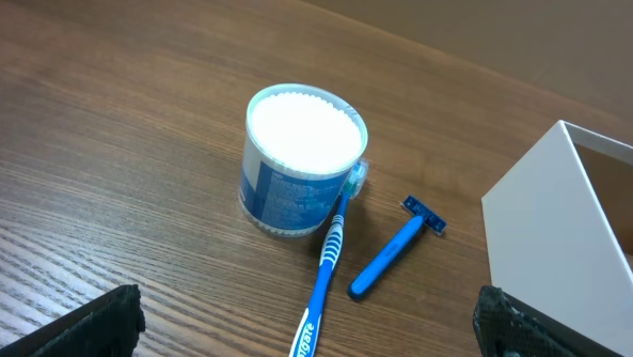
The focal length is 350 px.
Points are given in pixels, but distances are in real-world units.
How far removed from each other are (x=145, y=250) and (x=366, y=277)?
15.2 centimetres

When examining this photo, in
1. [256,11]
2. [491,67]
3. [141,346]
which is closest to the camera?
[141,346]

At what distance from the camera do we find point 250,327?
21.2cm

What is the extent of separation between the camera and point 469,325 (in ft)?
0.826

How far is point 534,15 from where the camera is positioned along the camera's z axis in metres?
0.503

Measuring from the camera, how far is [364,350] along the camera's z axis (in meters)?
0.221

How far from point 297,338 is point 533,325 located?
6.56 inches

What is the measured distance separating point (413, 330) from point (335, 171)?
12.4 centimetres

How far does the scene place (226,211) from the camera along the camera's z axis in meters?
0.264

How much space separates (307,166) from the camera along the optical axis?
0.213 m

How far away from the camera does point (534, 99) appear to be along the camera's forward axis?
530 mm

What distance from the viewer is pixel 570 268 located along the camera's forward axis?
0.685ft

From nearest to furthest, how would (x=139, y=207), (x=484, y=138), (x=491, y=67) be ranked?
(x=139, y=207) → (x=484, y=138) → (x=491, y=67)

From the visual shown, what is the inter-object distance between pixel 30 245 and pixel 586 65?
70.9 cm

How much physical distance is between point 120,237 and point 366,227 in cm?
18.3

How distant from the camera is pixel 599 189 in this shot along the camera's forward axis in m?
0.305

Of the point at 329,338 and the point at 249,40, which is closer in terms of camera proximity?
the point at 329,338

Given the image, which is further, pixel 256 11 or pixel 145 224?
pixel 256 11

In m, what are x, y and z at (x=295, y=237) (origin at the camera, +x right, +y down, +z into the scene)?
(-0.016, 0.045, 0.263)

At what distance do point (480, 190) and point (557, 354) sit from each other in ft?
1.037

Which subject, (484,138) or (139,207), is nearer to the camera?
(139,207)

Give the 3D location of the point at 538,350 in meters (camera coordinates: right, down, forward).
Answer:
(0.045, 0.035, 0.070)

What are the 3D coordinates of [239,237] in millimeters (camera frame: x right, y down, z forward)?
(-56, 43, 251)
